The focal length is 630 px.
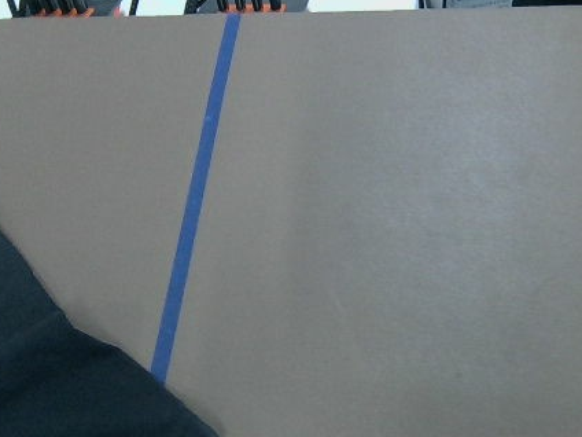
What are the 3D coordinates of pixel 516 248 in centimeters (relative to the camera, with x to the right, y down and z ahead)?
(12.0, 1.6, 33.4)

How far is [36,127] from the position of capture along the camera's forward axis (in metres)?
0.429

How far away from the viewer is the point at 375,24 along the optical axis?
419 millimetres

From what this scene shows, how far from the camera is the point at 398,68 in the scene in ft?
1.314

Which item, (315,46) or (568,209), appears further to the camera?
(315,46)

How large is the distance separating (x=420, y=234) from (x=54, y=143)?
243mm

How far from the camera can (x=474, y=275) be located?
33.2 cm

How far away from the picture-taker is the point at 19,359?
1.153ft

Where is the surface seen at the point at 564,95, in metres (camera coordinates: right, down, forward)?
(0.160, -0.072, 0.371)

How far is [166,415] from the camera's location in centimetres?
32.3

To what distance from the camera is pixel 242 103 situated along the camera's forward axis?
1.341 ft

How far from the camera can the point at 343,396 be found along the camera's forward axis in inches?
12.39

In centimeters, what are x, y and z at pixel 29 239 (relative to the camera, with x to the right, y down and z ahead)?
(-15.9, 1.3, 39.2)

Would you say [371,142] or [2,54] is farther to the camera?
[2,54]

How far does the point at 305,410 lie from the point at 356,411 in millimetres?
26

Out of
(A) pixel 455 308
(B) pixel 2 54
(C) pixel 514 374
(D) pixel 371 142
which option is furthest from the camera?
(B) pixel 2 54

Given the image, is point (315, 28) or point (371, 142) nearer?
point (371, 142)

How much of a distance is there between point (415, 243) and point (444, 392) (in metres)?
0.082

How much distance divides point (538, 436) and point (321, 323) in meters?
0.119

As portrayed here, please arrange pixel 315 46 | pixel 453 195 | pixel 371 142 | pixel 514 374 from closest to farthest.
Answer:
pixel 514 374 < pixel 453 195 < pixel 371 142 < pixel 315 46

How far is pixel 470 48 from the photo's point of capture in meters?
0.398

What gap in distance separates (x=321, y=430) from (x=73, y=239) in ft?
0.620

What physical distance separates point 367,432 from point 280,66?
235 mm
